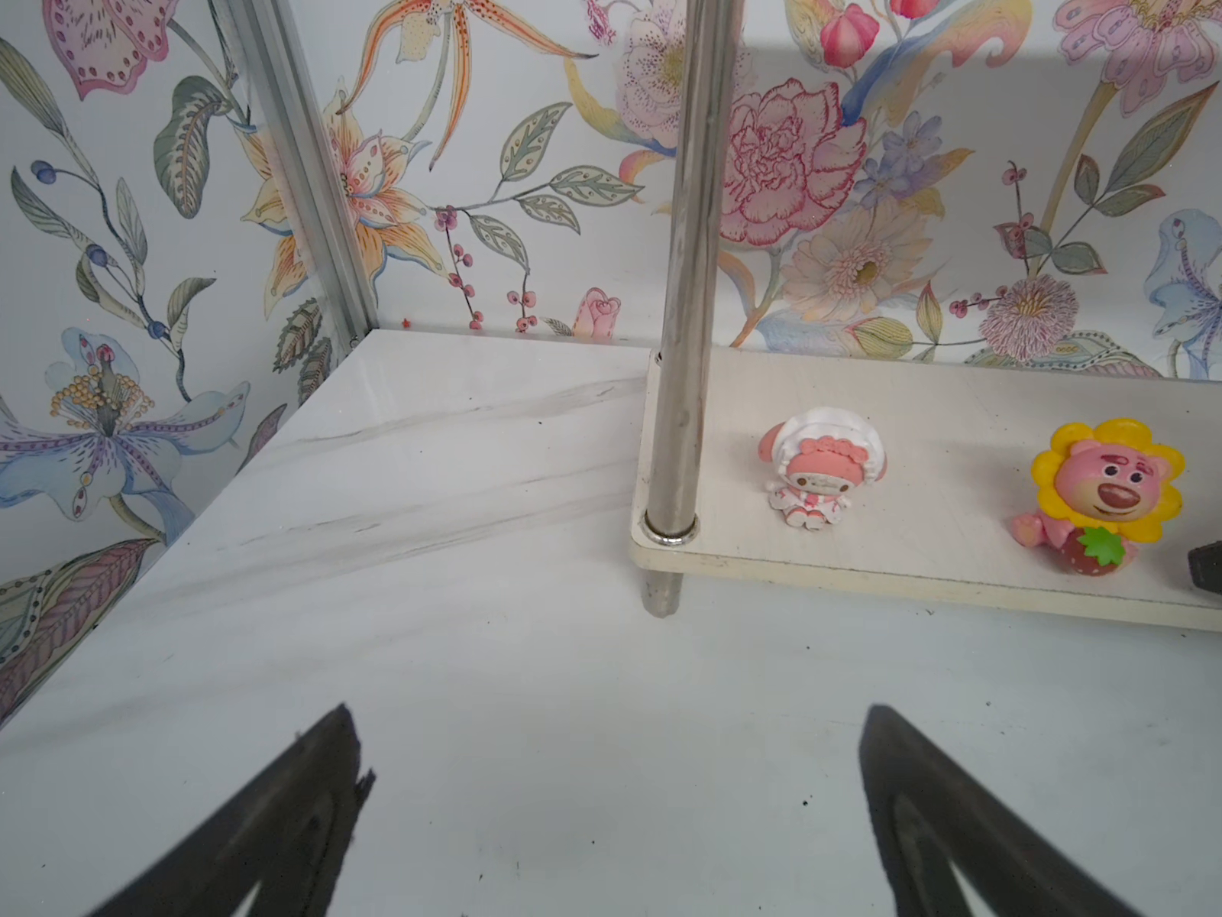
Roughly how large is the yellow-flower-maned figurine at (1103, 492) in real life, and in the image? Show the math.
True size ~ 7.0 cm
Edge pixels: (1069, 564), (1138, 421)
Size in the image = sqrt((1138 - 1069)**2 + (564 - 421)**2) = 159 px
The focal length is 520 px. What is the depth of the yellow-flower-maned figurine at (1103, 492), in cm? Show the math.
Depth = focal length * true size / size in the image = 520 * 7.0 / 159 = 22.9 cm
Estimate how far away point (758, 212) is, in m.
0.51
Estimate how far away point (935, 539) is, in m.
0.27
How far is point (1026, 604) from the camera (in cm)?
24.8
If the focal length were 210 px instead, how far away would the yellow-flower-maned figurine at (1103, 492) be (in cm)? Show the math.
Depth = focal length * true size / size in the image = 210 * 7.0 / 159 = 9.2 cm
